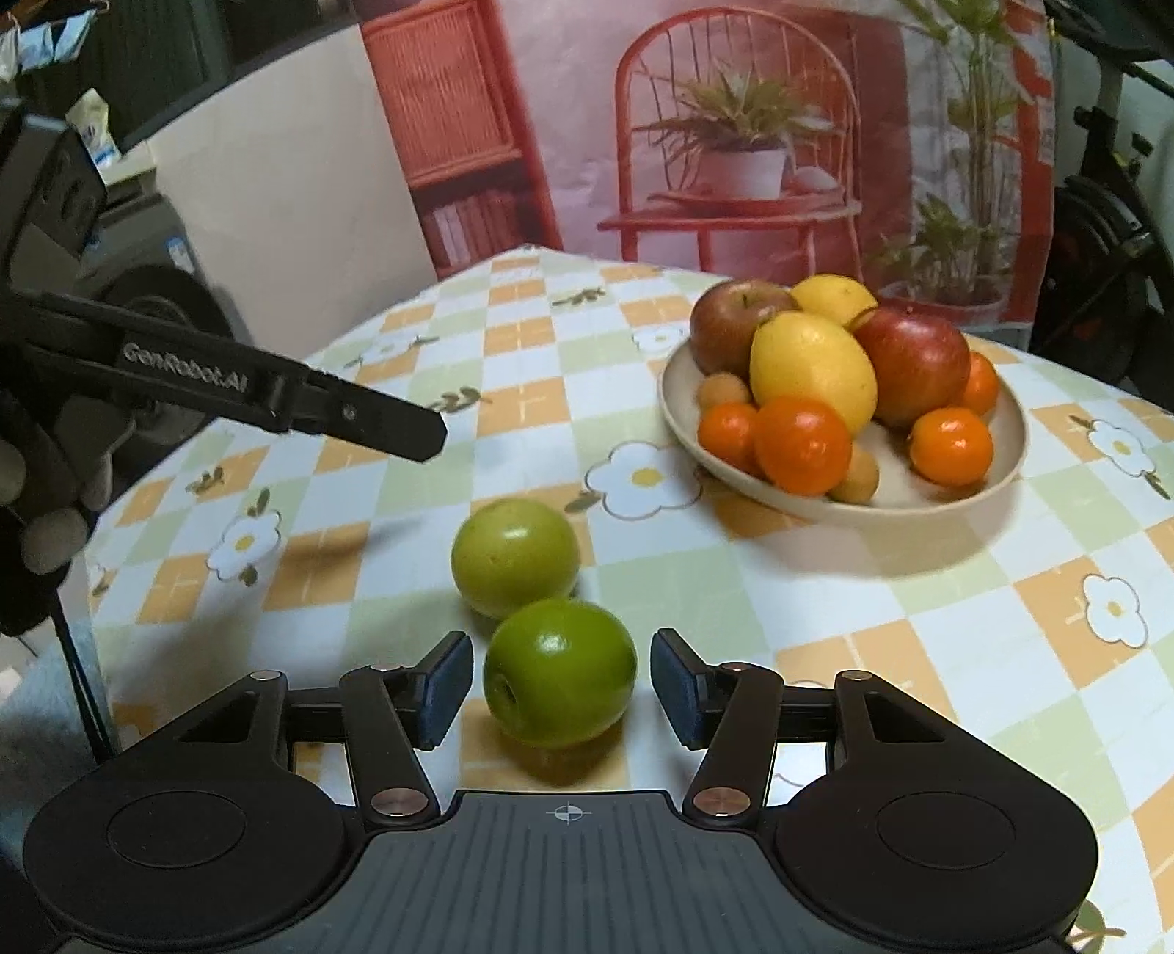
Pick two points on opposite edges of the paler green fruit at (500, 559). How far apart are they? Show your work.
Real size ≈ 4.7 cm
Endpoints: (452, 578), (575, 530)
Size in pixels = √((575 − 452)² + (578 − 530)²) = 132 px
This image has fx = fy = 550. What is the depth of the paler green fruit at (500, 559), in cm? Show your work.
Distance from the camera = focal length × real size ÷ size in pixels = 550 × 4.7 ÷ 132 = 19.6 cm
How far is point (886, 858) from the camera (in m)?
0.040
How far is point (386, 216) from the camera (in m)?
1.018
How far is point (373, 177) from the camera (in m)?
0.955
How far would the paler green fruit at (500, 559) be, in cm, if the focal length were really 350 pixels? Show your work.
Distance from the camera = focal length × real size ÷ size in pixels = 350 × 4.7 ÷ 132 = 12.5 cm
